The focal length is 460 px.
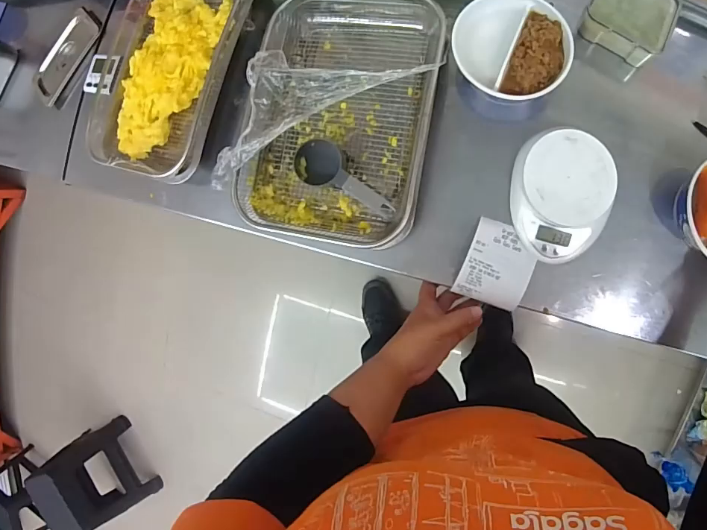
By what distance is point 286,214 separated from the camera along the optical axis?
0.54 meters

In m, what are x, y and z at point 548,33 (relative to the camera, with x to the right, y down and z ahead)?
(0.203, -0.254, 0.416)

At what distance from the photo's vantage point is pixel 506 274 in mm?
503

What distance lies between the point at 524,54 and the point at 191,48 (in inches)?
16.87

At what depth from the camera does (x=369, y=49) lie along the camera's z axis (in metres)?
0.52

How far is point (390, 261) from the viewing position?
560 mm

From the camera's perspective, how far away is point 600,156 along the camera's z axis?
1.435ft

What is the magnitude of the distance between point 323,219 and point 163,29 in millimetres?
378

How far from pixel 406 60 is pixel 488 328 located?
2.792ft

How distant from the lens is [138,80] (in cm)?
56.7

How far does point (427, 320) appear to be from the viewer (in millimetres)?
515

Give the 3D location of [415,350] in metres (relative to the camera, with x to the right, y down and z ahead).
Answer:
(0.068, 0.095, 0.500)

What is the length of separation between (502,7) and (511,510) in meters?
0.49

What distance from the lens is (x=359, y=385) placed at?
498 millimetres

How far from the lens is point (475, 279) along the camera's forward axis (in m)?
0.51

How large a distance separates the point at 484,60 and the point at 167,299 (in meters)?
1.33

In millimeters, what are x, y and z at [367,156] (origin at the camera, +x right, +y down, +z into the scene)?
(16, -128, 534)
